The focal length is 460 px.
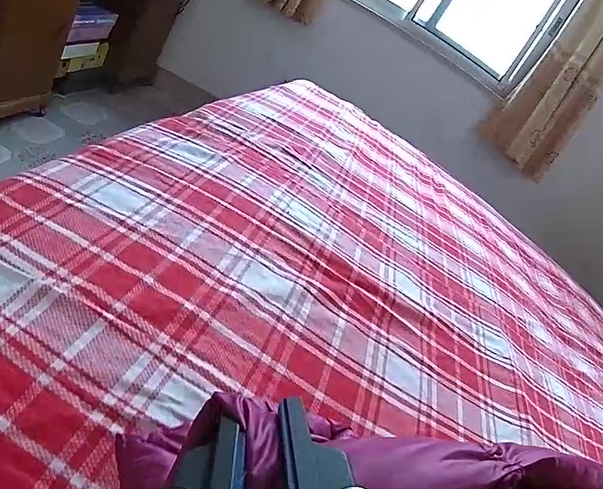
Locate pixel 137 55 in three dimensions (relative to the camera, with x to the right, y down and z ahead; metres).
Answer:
(-0.739, -0.904, 1.907)

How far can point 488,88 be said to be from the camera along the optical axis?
1.90 meters

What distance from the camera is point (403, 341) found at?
0.47 meters

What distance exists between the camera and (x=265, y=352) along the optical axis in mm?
346

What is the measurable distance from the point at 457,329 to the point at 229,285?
32.8 cm

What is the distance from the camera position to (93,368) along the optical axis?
0.25 metres

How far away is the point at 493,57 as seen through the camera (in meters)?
1.90

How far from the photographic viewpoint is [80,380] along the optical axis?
9.35 inches

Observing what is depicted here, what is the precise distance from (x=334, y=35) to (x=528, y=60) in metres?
0.91

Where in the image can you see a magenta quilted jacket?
(533, 486)

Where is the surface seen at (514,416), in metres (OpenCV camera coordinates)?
(0.263, 0.199, 0.481)

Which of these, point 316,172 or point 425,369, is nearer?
point 425,369

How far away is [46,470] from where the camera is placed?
7.28 inches

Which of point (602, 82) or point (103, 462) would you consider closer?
point (103, 462)

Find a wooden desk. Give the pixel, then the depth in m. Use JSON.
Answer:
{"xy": [17, 7], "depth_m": 1.037}

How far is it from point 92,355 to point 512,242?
112.5 centimetres

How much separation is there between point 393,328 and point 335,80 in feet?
5.87

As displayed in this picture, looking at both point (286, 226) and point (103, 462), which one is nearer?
point (103, 462)

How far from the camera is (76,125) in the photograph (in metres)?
1.52
